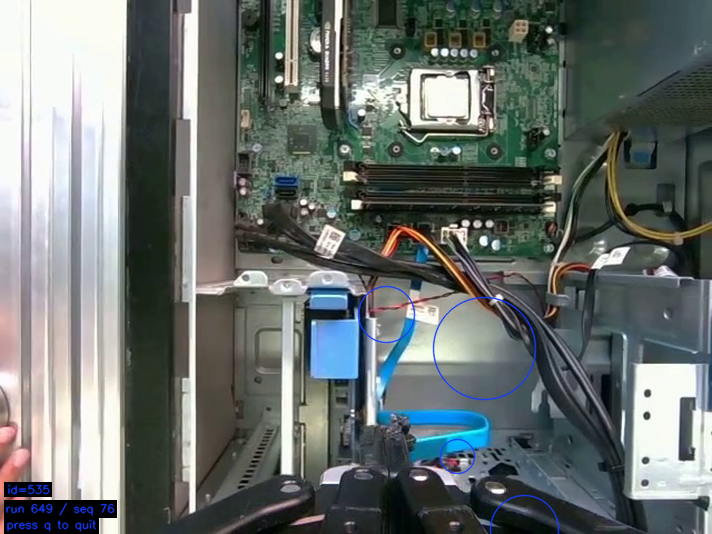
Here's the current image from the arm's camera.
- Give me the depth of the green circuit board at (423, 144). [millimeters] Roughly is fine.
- around 335 millimetres
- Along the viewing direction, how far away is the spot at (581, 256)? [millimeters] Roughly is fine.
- around 344 millimetres
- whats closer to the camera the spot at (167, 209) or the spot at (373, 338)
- the spot at (167, 209)
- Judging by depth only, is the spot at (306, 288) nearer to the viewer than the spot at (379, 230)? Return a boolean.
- true
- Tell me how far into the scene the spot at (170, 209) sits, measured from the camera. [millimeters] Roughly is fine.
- around 178 millimetres
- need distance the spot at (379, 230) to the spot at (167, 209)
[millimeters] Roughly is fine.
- around 182 millimetres
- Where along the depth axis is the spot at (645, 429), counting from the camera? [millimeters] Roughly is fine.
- around 193 millimetres
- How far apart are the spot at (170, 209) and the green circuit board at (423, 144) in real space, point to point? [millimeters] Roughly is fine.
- around 214 millimetres
